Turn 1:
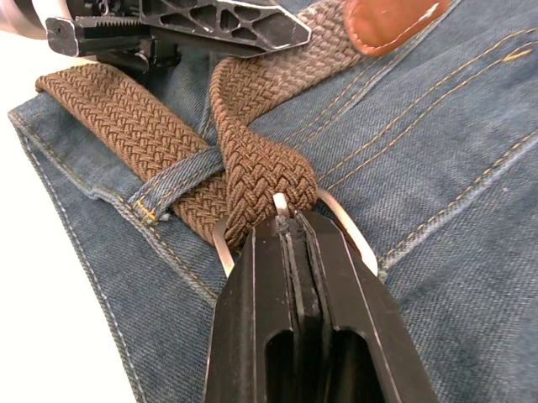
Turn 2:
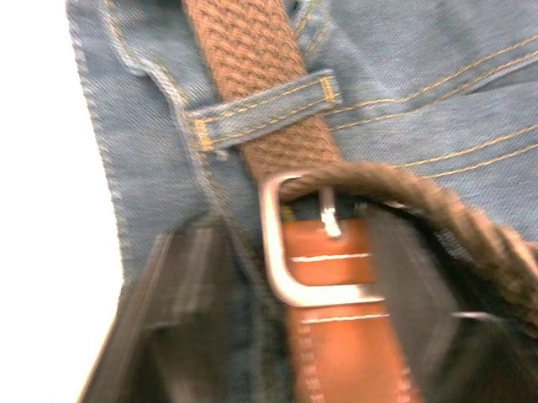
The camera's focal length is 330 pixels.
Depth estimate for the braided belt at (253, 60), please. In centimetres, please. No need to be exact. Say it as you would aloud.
Eleven centimetres

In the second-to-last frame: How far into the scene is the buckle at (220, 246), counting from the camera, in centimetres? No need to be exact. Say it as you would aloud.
Ten centimetres

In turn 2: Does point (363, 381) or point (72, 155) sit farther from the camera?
Point (72, 155)

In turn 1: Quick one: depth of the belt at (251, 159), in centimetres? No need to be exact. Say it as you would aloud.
Ten centimetres

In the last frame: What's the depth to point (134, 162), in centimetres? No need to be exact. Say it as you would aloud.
Eleven centimetres

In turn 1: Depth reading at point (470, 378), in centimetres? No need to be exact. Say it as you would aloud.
Eight centimetres

